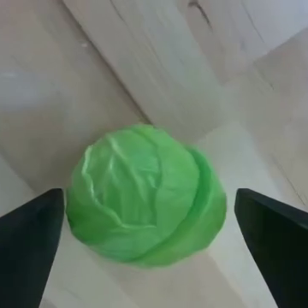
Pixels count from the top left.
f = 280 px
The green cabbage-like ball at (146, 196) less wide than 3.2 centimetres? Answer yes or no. no
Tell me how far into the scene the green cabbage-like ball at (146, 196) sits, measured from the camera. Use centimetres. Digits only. 8.7
